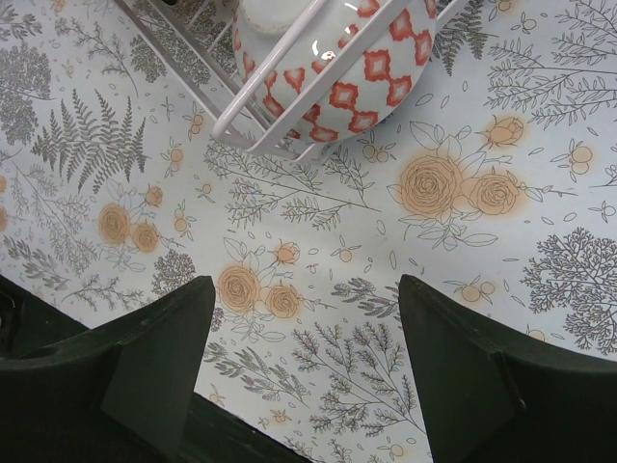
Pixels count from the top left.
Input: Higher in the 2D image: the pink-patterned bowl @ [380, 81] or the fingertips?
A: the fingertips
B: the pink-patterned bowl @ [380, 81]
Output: B
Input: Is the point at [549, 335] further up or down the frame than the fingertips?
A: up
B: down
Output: B
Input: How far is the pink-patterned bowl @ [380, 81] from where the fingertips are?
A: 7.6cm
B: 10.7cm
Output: B
